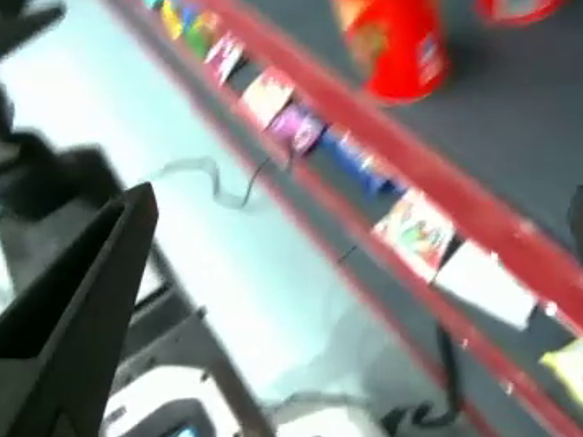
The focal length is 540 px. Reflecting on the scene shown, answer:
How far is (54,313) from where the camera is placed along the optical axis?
8.9 centimetres

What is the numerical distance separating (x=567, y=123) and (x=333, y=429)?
890 mm

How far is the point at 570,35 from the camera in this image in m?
0.368

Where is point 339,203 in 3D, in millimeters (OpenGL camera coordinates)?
(80, 23, -880)

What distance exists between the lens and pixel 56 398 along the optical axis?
0.078 metres

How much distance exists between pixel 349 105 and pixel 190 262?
4.178 ft

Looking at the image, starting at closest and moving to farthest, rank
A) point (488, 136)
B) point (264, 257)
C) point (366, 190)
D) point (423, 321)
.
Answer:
point (488, 136) → point (366, 190) → point (423, 321) → point (264, 257)

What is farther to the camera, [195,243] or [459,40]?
[195,243]

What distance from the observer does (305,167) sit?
94.0cm

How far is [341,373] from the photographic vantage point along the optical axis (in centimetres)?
127.7

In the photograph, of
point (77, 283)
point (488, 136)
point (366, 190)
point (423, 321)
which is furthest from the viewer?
point (423, 321)

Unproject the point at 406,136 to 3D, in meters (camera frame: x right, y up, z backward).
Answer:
(0.082, 0.058, -0.378)

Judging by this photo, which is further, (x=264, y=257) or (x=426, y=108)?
(x=264, y=257)

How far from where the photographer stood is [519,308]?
672 millimetres

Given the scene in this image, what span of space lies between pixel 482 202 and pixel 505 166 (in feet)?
0.091

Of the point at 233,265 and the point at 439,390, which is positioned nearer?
the point at 439,390

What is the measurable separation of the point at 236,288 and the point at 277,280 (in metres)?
0.131

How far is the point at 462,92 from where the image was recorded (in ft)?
1.234

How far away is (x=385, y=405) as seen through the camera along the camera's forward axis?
1204 mm

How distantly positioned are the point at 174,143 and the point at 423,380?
111.4cm

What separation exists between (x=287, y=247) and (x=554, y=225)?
47.06 inches

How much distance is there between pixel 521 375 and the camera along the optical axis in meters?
0.659

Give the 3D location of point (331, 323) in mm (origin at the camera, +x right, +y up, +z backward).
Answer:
(102, -264, -1339)
